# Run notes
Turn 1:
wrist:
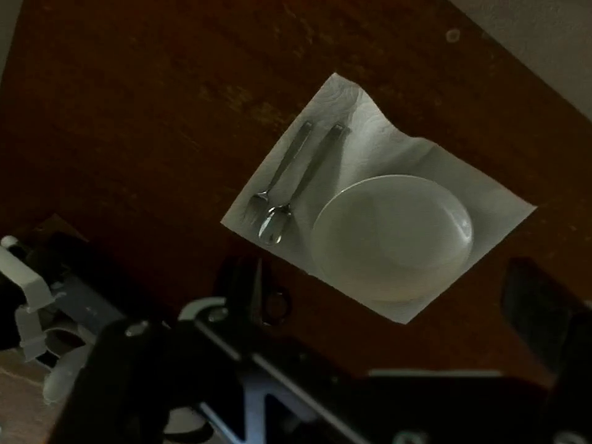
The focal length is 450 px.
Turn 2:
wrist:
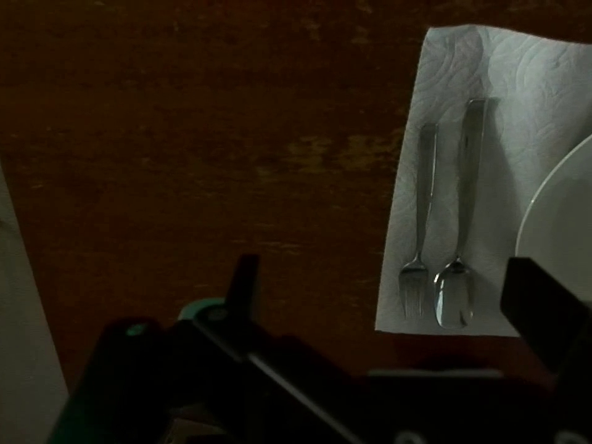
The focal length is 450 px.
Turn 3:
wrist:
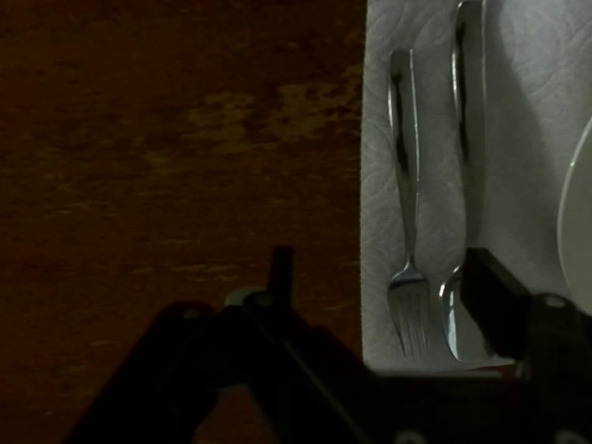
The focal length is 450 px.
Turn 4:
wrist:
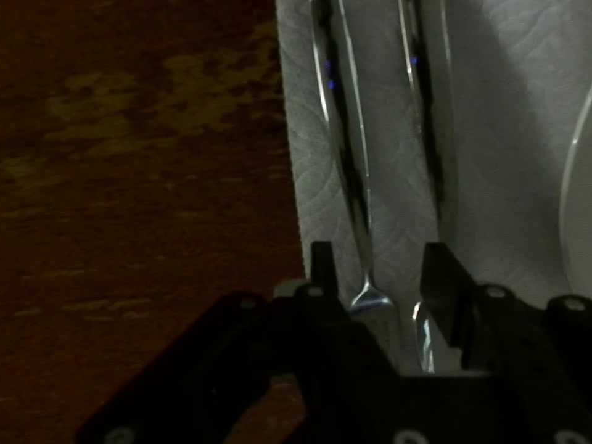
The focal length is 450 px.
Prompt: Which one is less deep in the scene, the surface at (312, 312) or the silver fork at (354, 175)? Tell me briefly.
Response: The surface at (312, 312) is closer.

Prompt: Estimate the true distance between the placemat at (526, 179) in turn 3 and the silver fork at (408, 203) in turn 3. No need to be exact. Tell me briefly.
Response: 7 cm

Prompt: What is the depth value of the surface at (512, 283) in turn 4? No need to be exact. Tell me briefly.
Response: Somewhere near 21 cm.

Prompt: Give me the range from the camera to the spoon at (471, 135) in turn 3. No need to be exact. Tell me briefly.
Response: 24 cm.

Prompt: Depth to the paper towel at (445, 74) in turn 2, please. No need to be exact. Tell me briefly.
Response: The paper towel at (445, 74) in turn 2 sits about 33 cm away.

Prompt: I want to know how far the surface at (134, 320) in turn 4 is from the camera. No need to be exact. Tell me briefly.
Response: Close to 21 cm.

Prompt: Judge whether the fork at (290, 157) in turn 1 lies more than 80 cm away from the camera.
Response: no

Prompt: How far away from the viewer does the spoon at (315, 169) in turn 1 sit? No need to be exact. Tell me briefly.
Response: Close to 59 cm.

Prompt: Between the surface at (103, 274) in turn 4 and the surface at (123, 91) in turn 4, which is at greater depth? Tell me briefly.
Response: The surface at (103, 274) in turn 4 is further away.

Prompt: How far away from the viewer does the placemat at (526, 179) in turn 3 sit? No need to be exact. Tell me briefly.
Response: I'd estimate 25 cm.

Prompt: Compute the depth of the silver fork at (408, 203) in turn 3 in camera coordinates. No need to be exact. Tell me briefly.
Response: Roughly 25 cm.

